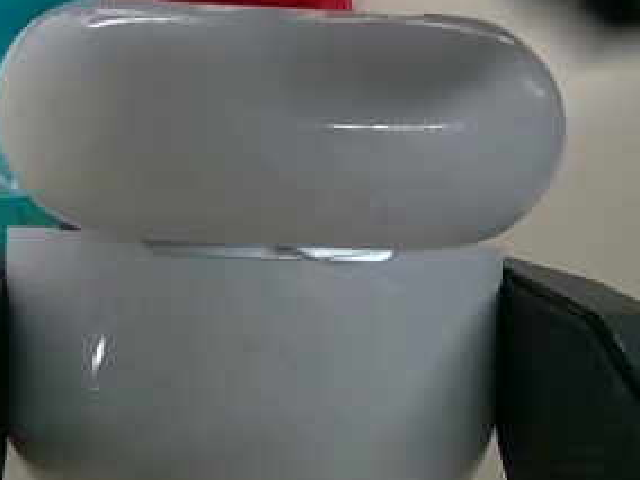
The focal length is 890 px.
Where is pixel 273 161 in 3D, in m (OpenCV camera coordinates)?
(-0.004, -0.007, 0.079)

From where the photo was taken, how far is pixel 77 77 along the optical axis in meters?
0.077

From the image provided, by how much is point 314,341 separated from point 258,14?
3.1 cm

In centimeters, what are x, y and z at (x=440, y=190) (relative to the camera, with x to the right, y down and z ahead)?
(1.0, -0.4, 8.2)

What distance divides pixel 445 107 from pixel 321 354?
25mm

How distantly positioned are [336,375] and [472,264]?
17 millimetres

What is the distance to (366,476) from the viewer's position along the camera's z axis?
8.4 centimetres

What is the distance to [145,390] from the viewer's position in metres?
0.082

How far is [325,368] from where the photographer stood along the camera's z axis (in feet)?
0.275

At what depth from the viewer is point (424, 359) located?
8.6 cm

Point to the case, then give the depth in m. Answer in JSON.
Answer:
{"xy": [264, 273], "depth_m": 0.084}

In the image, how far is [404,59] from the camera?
82mm

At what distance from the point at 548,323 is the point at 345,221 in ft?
0.070

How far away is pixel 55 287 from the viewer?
83mm

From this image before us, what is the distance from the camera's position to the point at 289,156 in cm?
7.9
